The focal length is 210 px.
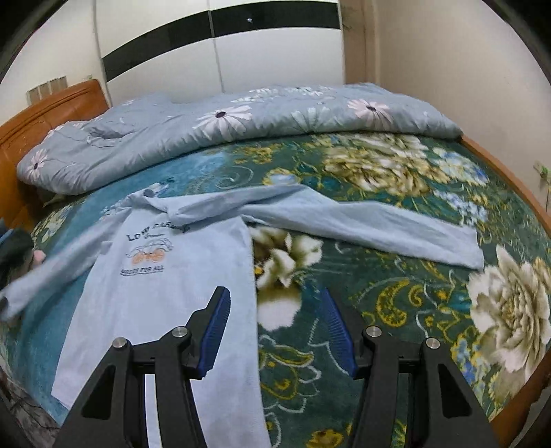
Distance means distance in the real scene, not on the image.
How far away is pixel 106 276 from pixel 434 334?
46.1cm

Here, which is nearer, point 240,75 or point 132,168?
point 132,168

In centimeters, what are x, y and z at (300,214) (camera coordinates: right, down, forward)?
(3.4, -2.9, 27.5)

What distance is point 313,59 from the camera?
114.9cm

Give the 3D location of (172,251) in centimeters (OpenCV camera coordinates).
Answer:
(-15.2, 2.2, 28.7)

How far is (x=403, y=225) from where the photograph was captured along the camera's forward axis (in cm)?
23.7

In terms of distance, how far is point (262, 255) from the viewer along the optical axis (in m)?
0.255

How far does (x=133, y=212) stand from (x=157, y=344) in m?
0.410

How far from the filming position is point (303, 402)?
138 mm

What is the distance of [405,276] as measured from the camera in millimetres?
202

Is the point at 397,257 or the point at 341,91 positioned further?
the point at 341,91

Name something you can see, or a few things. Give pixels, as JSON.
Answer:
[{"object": "headboard", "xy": [52, 107]}]

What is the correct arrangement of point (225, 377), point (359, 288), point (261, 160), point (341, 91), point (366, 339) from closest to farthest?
1. point (366, 339)
2. point (225, 377)
3. point (359, 288)
4. point (261, 160)
5. point (341, 91)

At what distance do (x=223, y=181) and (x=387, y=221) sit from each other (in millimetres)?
300

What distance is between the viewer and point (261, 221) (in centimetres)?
29.3

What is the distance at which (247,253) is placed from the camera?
0.840 ft

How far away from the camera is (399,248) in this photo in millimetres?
225

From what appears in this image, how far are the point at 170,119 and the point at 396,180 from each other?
0.792 metres
